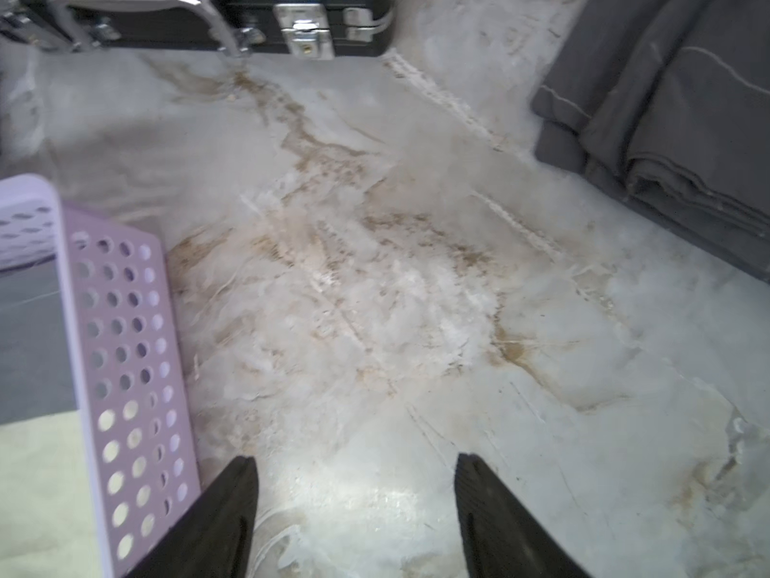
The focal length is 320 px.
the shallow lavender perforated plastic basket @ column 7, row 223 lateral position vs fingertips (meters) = left by 0.20
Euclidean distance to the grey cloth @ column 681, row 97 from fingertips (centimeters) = 25
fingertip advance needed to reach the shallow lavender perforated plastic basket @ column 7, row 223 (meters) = 0.11
